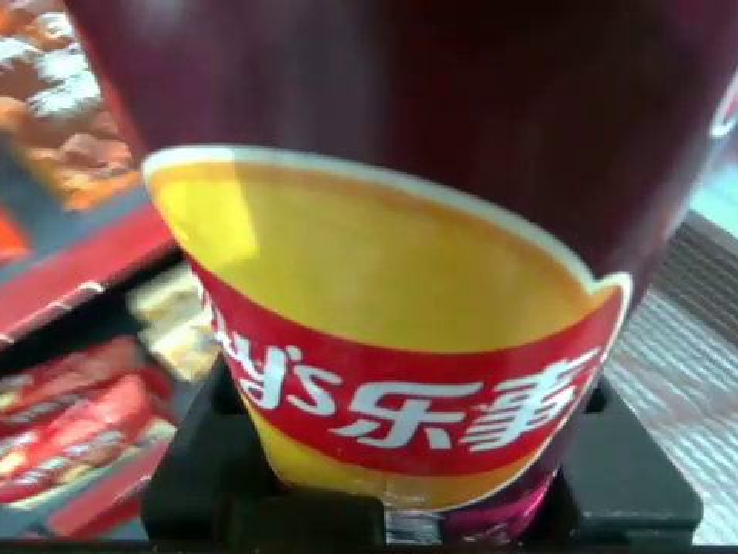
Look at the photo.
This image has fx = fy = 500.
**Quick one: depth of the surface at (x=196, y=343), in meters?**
0.736

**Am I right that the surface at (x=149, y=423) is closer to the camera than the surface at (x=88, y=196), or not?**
No.

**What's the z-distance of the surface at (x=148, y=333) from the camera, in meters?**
0.734

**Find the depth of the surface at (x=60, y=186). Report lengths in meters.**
0.415

